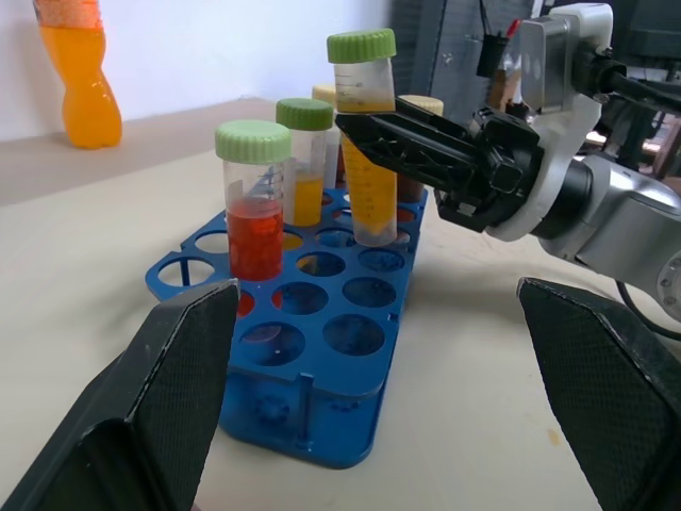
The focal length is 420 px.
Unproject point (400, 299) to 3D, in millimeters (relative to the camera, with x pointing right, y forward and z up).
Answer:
(32, 214, -21)

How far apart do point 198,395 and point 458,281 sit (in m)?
0.263

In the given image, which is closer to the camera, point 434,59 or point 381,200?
point 381,200

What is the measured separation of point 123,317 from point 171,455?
20.4 cm

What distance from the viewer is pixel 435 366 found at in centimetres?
23.4

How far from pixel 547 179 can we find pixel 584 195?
0.034m

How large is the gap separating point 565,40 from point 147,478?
21.8 cm

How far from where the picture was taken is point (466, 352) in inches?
9.68

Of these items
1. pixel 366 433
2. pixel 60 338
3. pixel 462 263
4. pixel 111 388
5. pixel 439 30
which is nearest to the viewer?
pixel 111 388

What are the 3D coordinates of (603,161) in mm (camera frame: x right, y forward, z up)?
(147, 230, 53)

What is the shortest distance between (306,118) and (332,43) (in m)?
0.045

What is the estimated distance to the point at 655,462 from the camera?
0.198 feet

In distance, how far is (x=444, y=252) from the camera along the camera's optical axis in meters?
0.350

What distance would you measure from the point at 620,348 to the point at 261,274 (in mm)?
172

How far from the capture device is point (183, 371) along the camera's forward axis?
71mm

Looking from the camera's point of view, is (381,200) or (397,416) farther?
(381,200)

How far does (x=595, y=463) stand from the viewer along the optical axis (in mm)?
74

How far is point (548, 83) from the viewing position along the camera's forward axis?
19.3 centimetres

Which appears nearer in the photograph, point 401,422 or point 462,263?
point 401,422

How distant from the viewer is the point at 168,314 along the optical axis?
2.93 inches

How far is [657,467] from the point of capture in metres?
0.060

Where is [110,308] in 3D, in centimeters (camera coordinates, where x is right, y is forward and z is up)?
(-13.6, 25.1, -3.0)

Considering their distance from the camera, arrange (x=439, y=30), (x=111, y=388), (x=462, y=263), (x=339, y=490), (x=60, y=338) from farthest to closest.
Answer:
(x=439, y=30) → (x=462, y=263) → (x=60, y=338) → (x=339, y=490) → (x=111, y=388)
